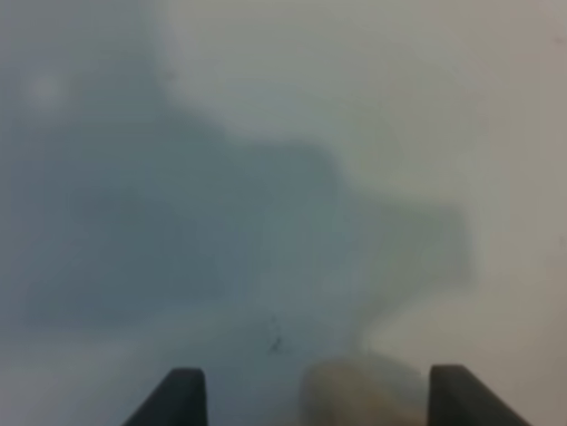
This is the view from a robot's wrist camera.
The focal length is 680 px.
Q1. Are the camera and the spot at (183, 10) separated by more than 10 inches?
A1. Nope

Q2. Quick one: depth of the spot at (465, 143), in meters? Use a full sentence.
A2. The distance between the lens and the spot at (465, 143) is 0.203 meters.

